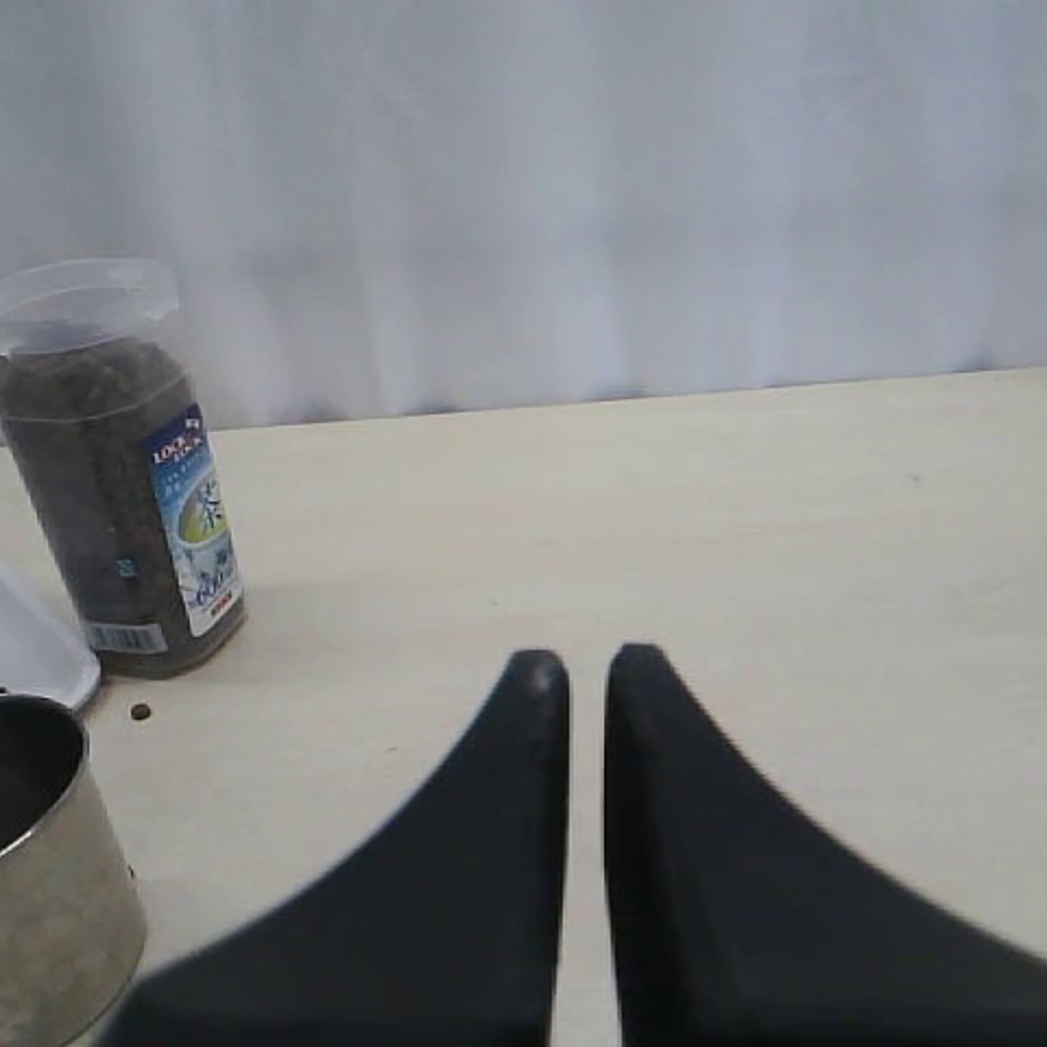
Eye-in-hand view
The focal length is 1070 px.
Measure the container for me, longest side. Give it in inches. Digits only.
7.2
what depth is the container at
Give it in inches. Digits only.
16.8
